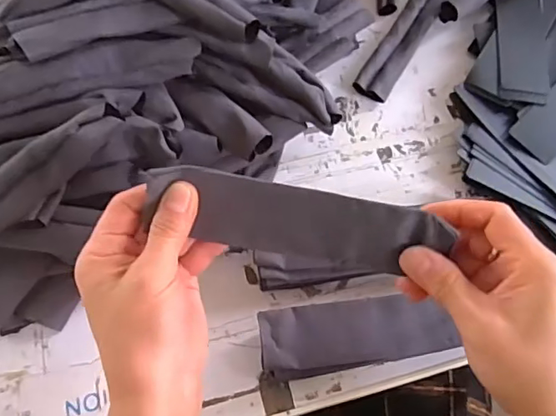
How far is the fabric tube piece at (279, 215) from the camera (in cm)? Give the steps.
Edge pixels: (145, 195), (451, 251)
Real size ≈ 18.2 cm
Apparent size = sqrt((451 - 145)^2 + (251 - 195)^2) = 311 px
Focal length ≈ 530 px
Depth = focal length * real size / apparent size = 530 * 18.2 / 311 = 31.0 cm
